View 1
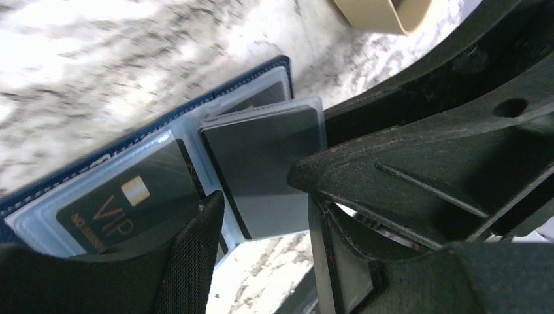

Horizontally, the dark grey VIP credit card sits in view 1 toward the left.
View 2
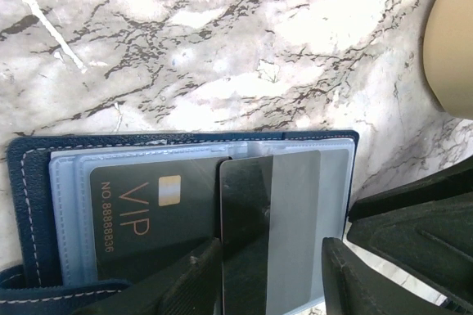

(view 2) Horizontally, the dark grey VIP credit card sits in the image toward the left.
